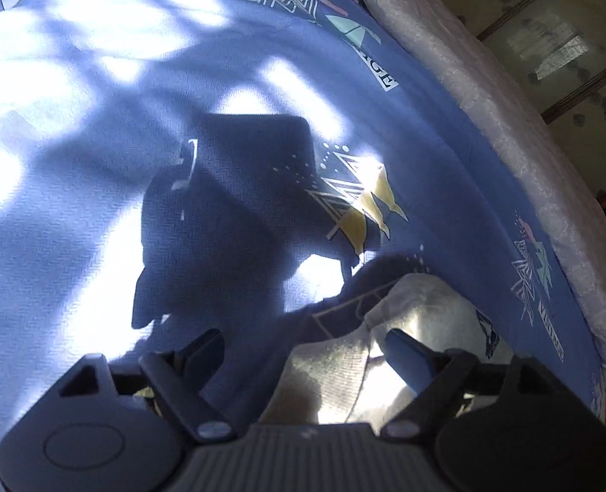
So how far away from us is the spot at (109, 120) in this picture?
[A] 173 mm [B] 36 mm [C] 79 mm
A
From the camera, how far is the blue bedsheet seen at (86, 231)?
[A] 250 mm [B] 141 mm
B
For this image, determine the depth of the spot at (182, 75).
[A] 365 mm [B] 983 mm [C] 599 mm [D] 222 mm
D
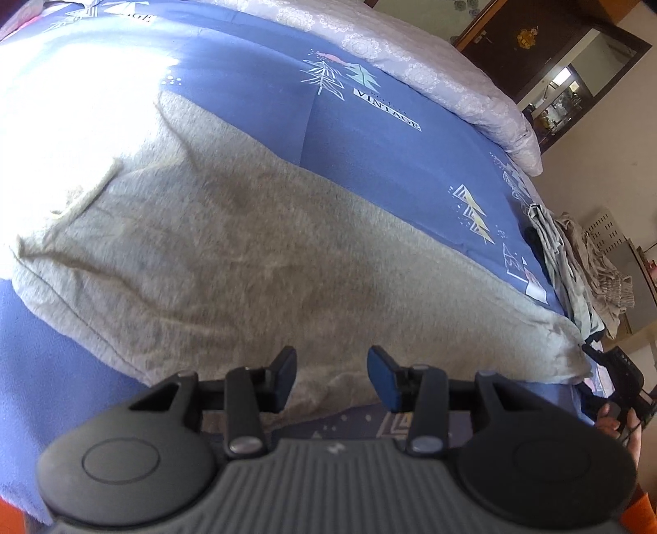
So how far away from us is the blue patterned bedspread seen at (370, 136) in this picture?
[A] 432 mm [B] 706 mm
A
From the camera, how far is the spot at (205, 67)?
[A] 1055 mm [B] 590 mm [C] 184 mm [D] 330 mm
D
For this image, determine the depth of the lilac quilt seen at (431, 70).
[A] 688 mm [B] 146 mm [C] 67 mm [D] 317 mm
A
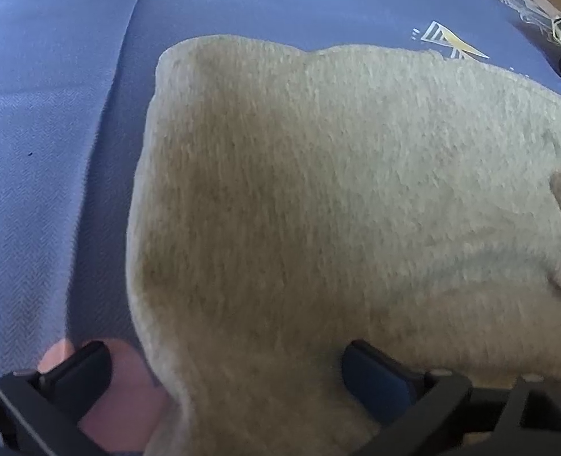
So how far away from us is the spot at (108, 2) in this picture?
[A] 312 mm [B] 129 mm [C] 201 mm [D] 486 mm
A
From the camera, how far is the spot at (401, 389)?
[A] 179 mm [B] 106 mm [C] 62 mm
B
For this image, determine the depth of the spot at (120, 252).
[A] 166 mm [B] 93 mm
A
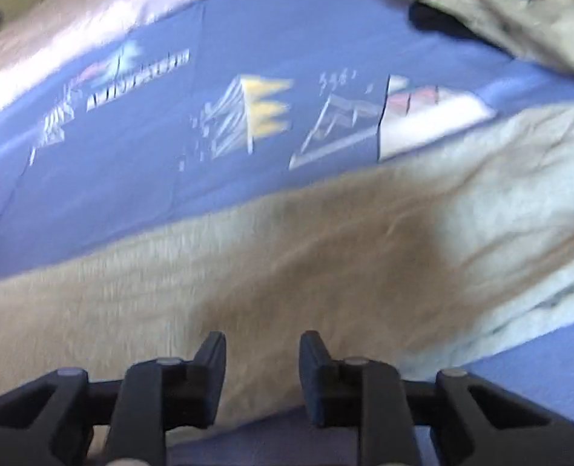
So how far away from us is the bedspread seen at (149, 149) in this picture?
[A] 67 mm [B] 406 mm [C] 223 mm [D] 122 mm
B
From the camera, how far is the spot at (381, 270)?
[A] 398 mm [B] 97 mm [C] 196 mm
C
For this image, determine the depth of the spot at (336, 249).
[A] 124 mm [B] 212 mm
B
